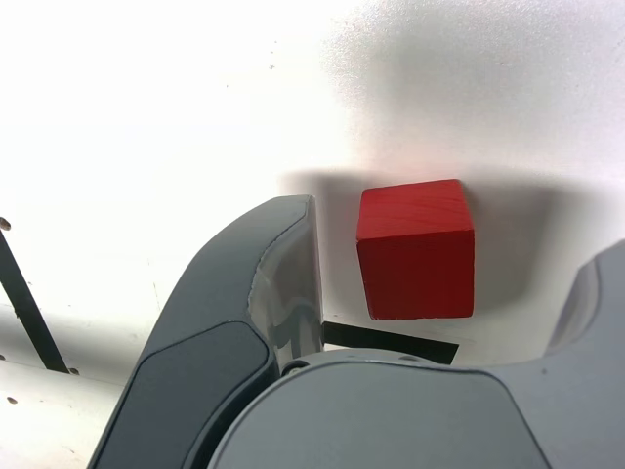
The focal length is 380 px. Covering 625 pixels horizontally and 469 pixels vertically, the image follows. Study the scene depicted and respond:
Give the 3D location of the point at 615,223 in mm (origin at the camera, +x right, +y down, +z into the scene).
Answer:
(127, -5, 156)

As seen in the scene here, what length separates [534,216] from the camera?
16.0 centimetres

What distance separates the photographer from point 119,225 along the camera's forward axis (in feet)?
0.67

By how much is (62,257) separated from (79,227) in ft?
0.10

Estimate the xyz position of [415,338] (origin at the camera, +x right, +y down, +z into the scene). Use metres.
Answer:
(0.059, 0.058, 0.212)

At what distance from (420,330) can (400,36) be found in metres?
0.15

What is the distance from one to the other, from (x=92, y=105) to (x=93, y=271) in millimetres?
104

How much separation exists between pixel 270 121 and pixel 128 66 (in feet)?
0.20

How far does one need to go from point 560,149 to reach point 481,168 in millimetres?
28

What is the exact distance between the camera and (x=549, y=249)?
0.550 ft

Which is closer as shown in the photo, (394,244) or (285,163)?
(394,244)

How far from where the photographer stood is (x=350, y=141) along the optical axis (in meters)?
0.16

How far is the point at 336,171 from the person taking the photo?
0.17 metres

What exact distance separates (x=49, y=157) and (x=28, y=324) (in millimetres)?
149

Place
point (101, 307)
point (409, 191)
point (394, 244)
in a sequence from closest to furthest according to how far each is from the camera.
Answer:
1. point (394, 244)
2. point (409, 191)
3. point (101, 307)

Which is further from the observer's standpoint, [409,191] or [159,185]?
[159,185]

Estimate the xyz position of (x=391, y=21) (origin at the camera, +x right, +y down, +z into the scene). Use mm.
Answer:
(28, -74, 130)

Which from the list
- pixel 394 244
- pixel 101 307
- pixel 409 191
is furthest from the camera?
pixel 101 307

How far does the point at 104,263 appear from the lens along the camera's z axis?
0.22 m

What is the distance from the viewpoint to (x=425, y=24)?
0.13m

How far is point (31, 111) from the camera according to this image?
0.571 feet

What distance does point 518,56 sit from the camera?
0.13 meters

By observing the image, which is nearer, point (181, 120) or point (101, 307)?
point (181, 120)
